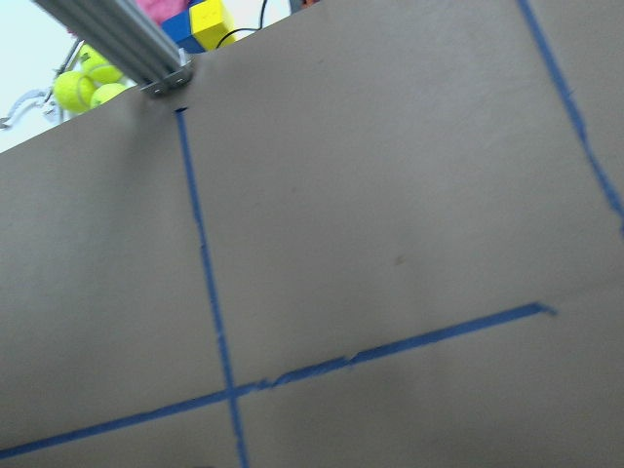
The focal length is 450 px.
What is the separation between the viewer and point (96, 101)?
25.95 inches

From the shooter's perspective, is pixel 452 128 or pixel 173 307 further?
pixel 173 307

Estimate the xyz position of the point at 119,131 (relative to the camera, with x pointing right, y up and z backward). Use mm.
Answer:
(-251, 132, -585)

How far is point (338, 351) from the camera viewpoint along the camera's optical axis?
1.449 feet

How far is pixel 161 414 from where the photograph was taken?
0.483m

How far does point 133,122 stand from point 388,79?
0.328 meters

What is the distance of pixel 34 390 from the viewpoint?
53.8cm

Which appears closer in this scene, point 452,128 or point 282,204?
point 452,128

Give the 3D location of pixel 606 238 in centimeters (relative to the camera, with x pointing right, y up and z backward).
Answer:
(25.7, -0.5, -39.4)

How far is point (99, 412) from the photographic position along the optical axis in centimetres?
50.5

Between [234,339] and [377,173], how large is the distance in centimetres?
23.1

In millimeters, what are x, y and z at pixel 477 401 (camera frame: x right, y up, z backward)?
(144, -148, -396)

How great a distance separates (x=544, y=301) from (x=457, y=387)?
10.8 cm

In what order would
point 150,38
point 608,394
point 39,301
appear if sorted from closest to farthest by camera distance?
point 608,394, point 150,38, point 39,301

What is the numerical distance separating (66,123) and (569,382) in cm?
66.2

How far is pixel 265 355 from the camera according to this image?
46.3cm

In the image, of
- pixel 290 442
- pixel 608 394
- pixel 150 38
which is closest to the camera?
pixel 608 394

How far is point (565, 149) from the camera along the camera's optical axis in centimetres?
42.0

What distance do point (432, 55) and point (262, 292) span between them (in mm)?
310

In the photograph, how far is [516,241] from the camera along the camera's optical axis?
415 mm

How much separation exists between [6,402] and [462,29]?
2.237 feet

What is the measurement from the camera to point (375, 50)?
0.500m
